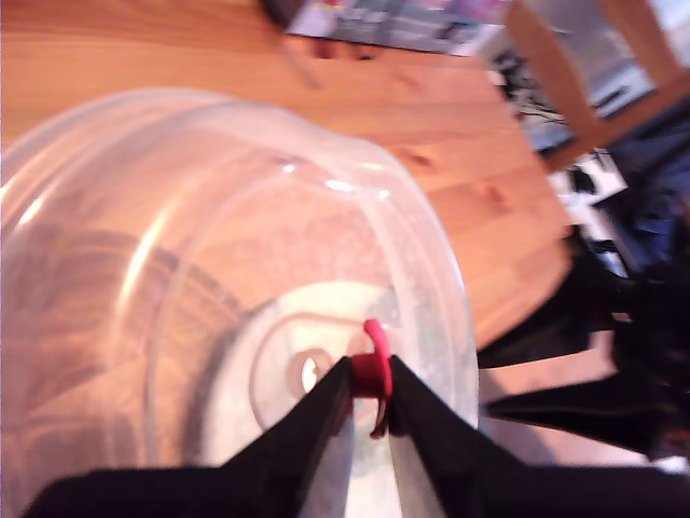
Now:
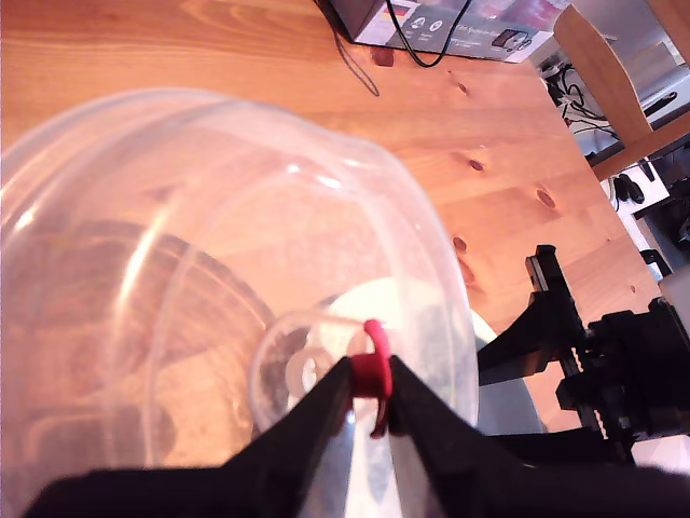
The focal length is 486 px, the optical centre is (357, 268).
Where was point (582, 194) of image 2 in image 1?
[533, 189]
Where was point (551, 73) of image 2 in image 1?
[505, 68]
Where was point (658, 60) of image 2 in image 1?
[605, 55]
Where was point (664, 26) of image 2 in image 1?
[611, 18]
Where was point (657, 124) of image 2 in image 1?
[610, 117]
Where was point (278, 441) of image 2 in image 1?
on the gripper
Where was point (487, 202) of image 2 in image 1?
[436, 199]
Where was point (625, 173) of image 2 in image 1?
[580, 165]
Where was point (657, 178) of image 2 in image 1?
[611, 170]
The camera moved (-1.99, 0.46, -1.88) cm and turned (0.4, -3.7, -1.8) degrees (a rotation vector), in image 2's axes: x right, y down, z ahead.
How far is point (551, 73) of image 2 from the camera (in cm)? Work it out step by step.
Same point in image 1: (505, 68)
Lens distortion: small
Without the rotation = (505, 68) rotated by (-0.4, 3.7, 1.8) degrees = (546, 73)
Disparity in x = 546 - 551 = -5 px, too small to triangulate
Estimated depth: about 130.0 cm
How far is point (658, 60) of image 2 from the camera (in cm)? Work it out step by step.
Same point in image 1: (605, 55)
Lens distortion: small
Without the rotation = (605, 55) rotated by (-0.4, 3.7, 1.8) degrees = (652, 60)
Disparity in x = 652 - 658 = -6 px, too small to triangulate
Estimated depth: about 164.3 cm
